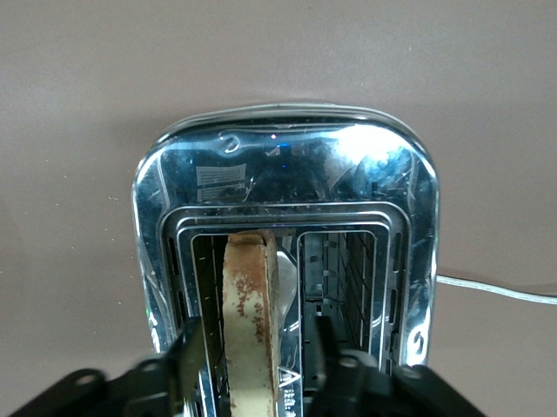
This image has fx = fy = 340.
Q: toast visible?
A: yes
